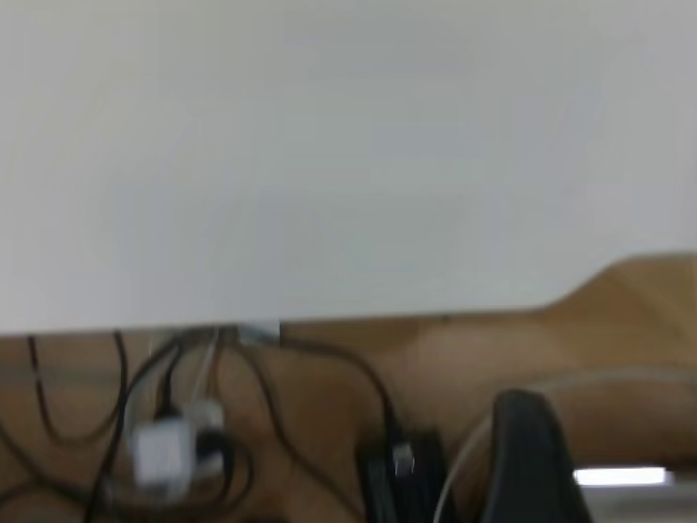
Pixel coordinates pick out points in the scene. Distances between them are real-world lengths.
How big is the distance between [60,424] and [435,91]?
284mm

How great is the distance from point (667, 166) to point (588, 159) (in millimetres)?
41

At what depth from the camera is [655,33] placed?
0.45 metres

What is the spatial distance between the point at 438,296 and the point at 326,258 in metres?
0.06

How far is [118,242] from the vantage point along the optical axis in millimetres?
455

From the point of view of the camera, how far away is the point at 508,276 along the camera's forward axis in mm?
439

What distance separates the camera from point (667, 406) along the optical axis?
17.14 inches

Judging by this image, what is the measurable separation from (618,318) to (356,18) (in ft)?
0.71

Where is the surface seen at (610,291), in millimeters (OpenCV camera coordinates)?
(140, 16, 442)

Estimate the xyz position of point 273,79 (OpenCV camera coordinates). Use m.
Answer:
(-0.041, -0.100, 0.457)

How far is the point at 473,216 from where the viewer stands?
0.44 meters

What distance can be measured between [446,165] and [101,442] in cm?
24.9

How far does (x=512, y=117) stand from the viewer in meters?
0.45

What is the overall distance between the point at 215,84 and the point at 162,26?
44mm

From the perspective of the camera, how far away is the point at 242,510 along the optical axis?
45.0 cm

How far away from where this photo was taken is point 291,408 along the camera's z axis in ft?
1.51

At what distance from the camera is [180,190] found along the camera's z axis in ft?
1.49

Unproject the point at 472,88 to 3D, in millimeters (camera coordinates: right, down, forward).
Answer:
(67, -94, 449)
